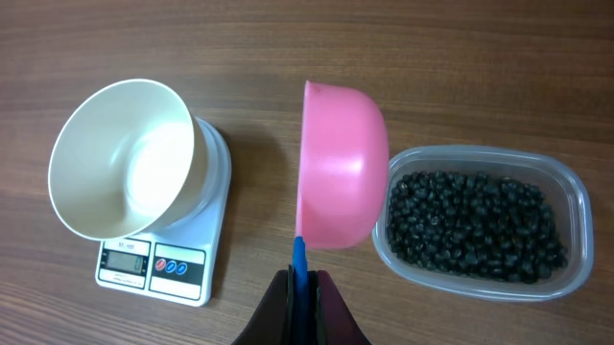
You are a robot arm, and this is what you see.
For the scale at (x=156, y=264) to get to the pink scoop at (x=343, y=140), it must be dragged across the image to the right.
The translation of the pink scoop at (x=343, y=140) that puts it where the display at (x=122, y=262) is, in camera coordinates, is 0.231 meters to the left, 0.119 meters down and 0.262 meters forward.
In image terms, the vertical direction the bowl at (x=535, y=169) must move to reach the scale at (x=156, y=264) is down.
